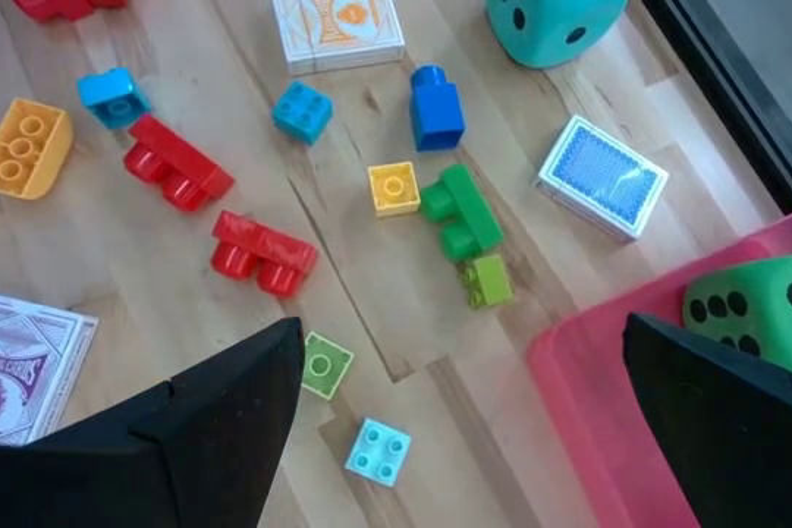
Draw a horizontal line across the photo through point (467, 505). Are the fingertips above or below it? The fingertips appear above point (467, 505) in the photo.
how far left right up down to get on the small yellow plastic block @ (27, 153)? 27.8 cm to the left and 1.2 cm up.
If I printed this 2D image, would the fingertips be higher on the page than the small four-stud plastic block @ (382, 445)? Yes.
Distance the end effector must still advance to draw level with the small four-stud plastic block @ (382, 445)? Close to 14.4 cm.
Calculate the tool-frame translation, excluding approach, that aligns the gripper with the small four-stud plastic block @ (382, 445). To line the gripper up with the small four-stud plastic block @ (382, 445) in its own frame, it should move 4.1 cm to the left and 15.8 cm down.
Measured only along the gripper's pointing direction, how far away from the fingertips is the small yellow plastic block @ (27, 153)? 22.2 cm or so.
